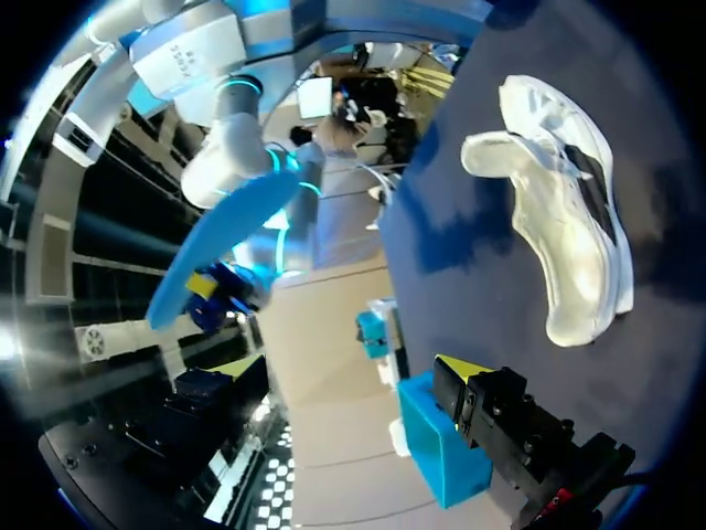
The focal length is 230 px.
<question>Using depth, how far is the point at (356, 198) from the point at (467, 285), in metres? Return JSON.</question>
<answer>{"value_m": 1.94}</answer>
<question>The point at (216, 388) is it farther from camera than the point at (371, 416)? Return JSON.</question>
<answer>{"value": false}</answer>
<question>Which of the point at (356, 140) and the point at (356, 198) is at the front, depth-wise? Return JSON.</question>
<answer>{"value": "point at (356, 140)"}</answer>
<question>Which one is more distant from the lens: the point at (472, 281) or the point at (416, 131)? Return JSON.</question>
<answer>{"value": "point at (416, 131)"}</answer>
